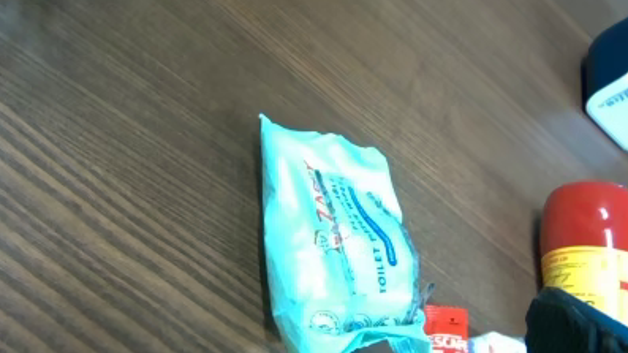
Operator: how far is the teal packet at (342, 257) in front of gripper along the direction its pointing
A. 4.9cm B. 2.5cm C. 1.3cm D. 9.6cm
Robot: D
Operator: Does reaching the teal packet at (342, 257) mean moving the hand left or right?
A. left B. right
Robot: B
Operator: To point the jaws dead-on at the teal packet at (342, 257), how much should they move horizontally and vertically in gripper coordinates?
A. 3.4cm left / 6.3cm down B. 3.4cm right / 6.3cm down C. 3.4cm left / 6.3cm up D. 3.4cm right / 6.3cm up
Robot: B
